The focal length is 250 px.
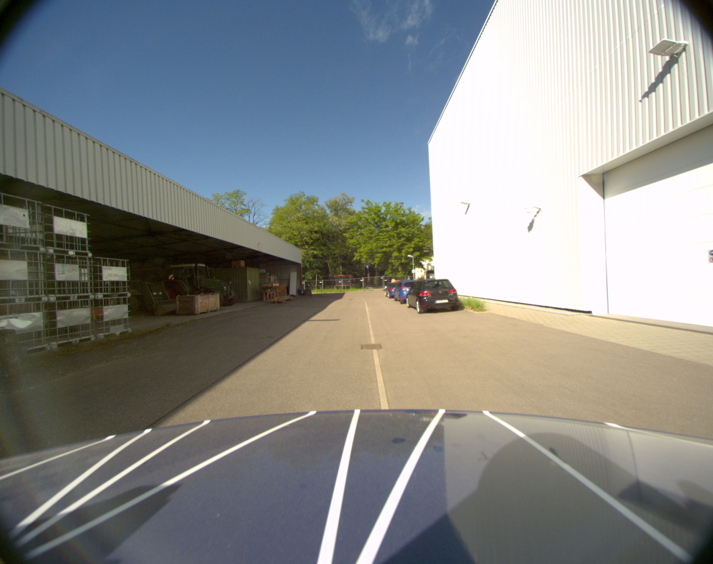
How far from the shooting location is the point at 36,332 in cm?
563

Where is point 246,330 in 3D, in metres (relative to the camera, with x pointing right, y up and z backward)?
(-3.96, -1.62, -8.85)

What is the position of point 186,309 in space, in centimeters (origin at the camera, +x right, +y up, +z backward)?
(-836, -120, -1221)

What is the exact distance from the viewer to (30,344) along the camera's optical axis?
5.85 metres

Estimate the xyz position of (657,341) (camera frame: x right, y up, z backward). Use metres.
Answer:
(6.40, -1.21, -5.36)

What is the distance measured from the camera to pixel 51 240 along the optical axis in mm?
6005

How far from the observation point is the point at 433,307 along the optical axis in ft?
33.5

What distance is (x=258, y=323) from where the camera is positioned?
34.1 feet

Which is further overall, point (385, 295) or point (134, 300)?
point (385, 295)

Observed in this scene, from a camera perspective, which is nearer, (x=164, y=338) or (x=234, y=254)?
(x=164, y=338)

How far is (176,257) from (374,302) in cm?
1901

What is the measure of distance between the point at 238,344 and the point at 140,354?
2194mm

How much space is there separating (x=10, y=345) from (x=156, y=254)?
2141cm

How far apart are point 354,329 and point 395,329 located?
1.52 metres

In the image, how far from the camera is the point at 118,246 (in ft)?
58.7

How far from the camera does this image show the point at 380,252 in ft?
129

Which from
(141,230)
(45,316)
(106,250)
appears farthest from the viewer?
(106,250)

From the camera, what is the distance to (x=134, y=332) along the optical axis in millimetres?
8921

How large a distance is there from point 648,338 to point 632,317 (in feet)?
6.62

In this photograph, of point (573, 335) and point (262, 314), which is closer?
point (573, 335)

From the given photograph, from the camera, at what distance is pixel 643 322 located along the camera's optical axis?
681 centimetres

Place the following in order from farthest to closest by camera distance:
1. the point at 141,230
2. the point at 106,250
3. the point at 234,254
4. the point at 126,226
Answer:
1. the point at 234,254
2. the point at 106,250
3. the point at 141,230
4. the point at 126,226

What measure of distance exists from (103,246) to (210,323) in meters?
11.4
